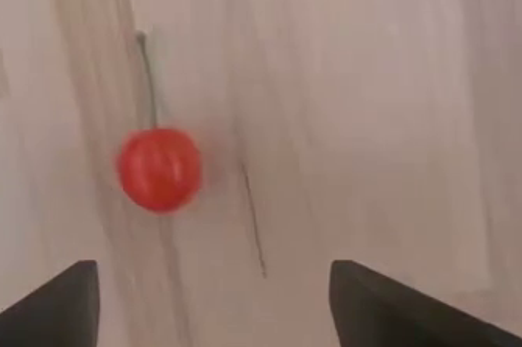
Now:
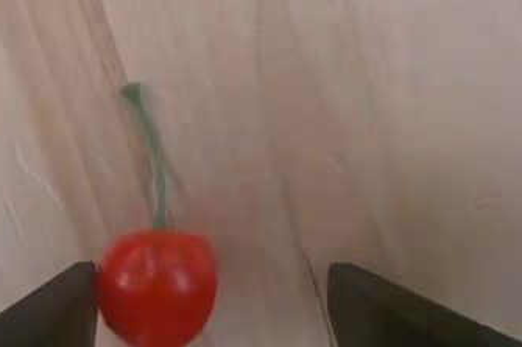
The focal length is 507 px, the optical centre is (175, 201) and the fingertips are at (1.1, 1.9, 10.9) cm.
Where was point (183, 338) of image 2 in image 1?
[176, 201]
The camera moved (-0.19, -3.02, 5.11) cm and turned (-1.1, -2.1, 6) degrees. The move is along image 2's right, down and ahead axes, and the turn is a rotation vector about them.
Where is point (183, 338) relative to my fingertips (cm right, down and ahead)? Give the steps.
Same point in image 1: (176, 201)
Lens distortion: small
Corrected for the turn = (176, 201) rotated by (1.1, 2.1, -6) degrees = (194, 190)
Parallax in y = 190 - 338 = -148 px
Pixels from centre = 190 - 201 = -11 px
Depth = (focal length × move down - pixels from centre × move ahead) / parallax = (507 × (-3.02) - (-11) × 5.11) / (-148) = (-1531.14 - (-56.21)) / (-148) = -1474.93 / (-148) = 10.0 cm
Right of the camera = (x - centre x) × depth / focal length = (183 - 175) × 10.0 / 507 = 0.2 cm
Down from the camera = (y - centre y) × depth / focal length = (338 - 201) × 10.0 / 507 = 2.7 cm
From the fingertips = (right, down, depth) - fingertips = (0.2, 2.7, 10.0) - (1.1, 1.9, 10.9) = (-0.9, 0.8, -0.9) cm
Is that point where the fingertips would close? yes
